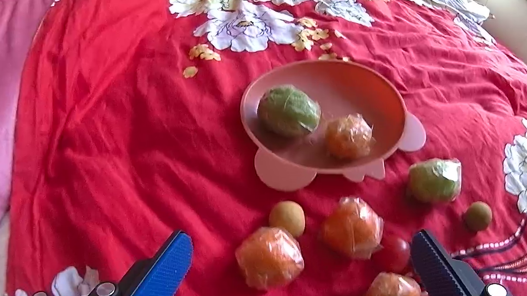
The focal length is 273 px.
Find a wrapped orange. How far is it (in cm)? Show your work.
Location: (348, 137)
Opposite edges: (324, 146), (372, 130)
Apparent size = √((372 - 324)² + (146 - 130)²) = 51 px
Actual size ≈ 4.2 cm
Distance = focal length · actual size / apparent size = 273 · 4.2 / 51 = 22.5 cm
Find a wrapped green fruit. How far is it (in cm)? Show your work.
Location: (289, 111)
Opposite edges: (260, 99), (318, 125)
Apparent size = √((318 - 260)² + (125 - 99)²) = 64 px
Actual size ≈ 5.1 cm
Distance = focal length · actual size / apparent size = 273 · 5.1 / 64 = 21.8 cm
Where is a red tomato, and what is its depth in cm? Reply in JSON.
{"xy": [395, 254], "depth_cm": 17.6}
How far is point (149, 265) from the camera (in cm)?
7.9
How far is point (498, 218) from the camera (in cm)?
21.1
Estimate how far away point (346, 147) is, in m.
0.217
